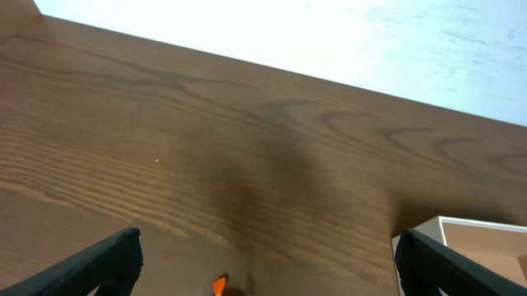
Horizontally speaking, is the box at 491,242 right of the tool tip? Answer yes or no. Yes.
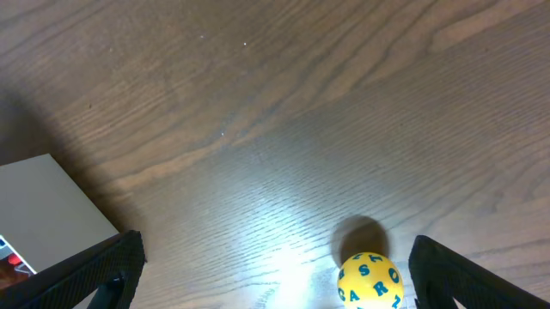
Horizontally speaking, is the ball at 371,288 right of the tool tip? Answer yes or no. Yes.
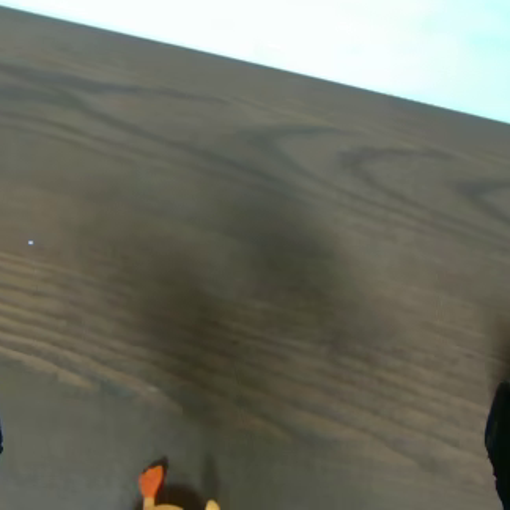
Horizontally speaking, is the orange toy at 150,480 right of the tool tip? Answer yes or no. No.
